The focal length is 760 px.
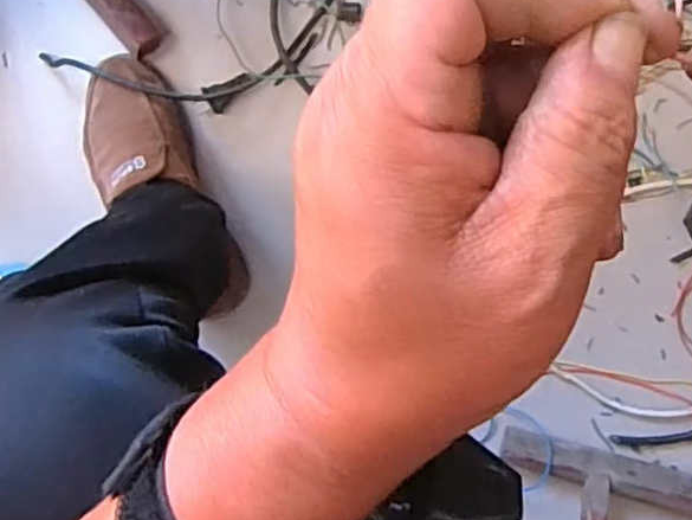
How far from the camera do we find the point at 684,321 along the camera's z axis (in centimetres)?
67.0

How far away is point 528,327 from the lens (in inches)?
6.29

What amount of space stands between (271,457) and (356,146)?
8.3 cm

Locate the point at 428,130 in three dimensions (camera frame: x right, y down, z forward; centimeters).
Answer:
(1.7, -2.7, 15.2)

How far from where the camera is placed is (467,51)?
153 mm

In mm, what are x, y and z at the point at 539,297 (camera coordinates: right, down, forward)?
(41, 7, 157)

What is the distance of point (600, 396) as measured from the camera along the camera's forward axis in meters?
0.70

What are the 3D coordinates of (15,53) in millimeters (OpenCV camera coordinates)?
(-323, -207, 754)

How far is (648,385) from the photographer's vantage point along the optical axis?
2.244 feet

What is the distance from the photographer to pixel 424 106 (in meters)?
0.15

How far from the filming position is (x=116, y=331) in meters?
0.37

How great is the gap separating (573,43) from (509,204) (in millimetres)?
39

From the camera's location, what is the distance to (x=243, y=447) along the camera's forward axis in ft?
0.64

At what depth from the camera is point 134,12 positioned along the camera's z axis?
2.304 ft
